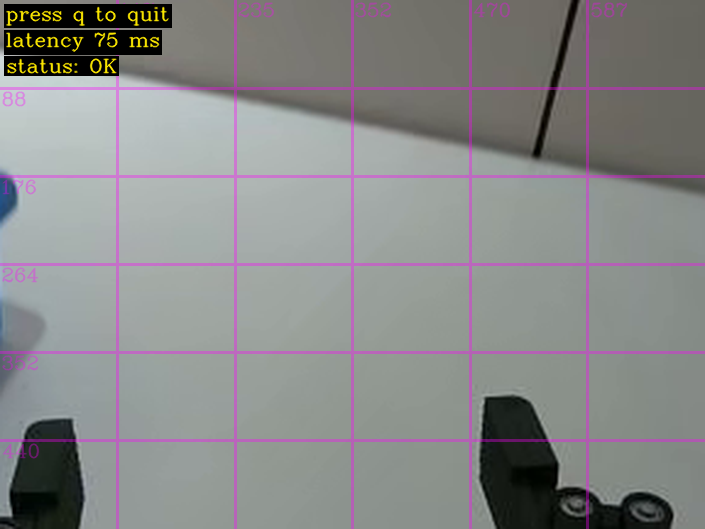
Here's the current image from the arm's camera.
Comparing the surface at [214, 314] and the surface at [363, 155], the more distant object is the surface at [363, 155].
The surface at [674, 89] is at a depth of 54 centimetres.
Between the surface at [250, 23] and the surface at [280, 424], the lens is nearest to the surface at [280, 424].
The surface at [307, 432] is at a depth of 37 centimetres.
